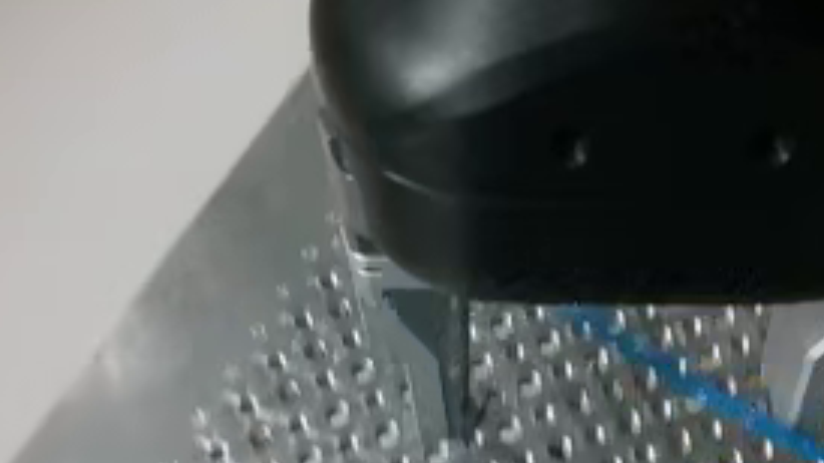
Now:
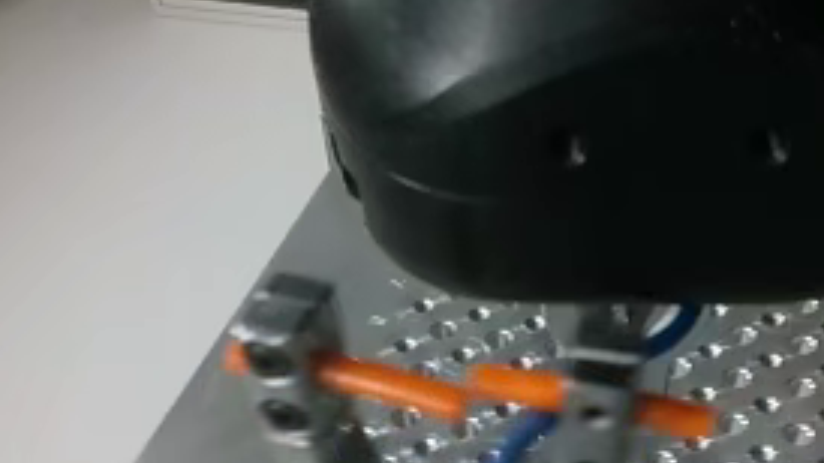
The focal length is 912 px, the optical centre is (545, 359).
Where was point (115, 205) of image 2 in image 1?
out of view
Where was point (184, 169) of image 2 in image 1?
out of view
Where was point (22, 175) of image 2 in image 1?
out of view
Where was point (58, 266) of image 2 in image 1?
out of view
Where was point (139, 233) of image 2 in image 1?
out of view
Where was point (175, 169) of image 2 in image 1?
out of view
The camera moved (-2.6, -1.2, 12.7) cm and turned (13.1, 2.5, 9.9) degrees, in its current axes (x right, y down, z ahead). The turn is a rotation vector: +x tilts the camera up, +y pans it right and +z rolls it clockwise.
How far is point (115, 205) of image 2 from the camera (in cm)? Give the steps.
In image 1: out of view, so can't triangulate
Depth ≈ 147.5 cm
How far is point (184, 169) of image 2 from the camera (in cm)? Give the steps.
In image 1: out of view, so can't triangulate
Depth ≈ 154.4 cm
